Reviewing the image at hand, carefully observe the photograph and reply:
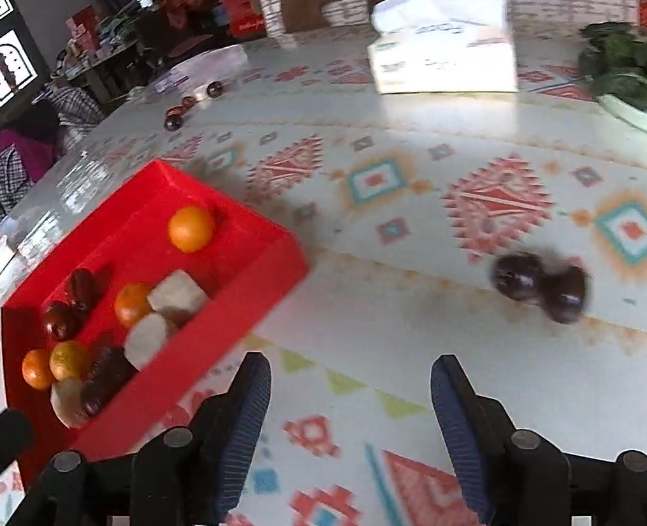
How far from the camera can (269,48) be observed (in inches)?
25.94

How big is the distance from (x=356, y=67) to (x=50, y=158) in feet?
3.292

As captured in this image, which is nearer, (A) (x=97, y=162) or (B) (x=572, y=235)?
(B) (x=572, y=235)

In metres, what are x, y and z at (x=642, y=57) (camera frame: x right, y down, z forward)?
(0.262, -0.173, 0.209)

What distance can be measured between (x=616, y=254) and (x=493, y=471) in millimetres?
175

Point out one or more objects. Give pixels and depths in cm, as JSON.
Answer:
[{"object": "red tray", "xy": [227, 324], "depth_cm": 20.9}, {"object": "tissue box", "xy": [443, 47], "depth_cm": 30.2}]

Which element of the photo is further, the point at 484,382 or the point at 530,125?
the point at 530,125

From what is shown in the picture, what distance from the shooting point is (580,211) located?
202 millimetres

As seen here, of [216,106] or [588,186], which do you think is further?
[216,106]

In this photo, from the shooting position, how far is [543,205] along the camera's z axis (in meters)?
0.215

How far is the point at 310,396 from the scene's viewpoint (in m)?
0.185

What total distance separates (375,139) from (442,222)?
0.120m

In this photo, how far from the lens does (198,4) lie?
284.4cm

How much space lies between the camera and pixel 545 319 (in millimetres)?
169

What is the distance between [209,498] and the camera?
0.063m

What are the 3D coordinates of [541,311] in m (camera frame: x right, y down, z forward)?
(0.108, 0.024, 0.172)

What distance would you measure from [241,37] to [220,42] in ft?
2.299

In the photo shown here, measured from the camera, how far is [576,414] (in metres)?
0.134
